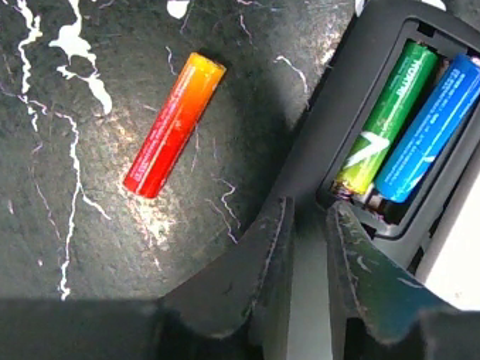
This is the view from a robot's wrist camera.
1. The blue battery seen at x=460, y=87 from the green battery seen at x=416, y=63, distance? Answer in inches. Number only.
0.5
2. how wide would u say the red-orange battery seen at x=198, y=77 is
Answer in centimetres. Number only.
1.0
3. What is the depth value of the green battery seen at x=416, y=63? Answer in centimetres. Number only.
14.6
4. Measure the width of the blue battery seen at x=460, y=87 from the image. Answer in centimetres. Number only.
1.1
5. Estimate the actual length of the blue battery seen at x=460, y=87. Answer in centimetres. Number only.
4.3
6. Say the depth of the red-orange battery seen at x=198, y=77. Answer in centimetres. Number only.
15.0
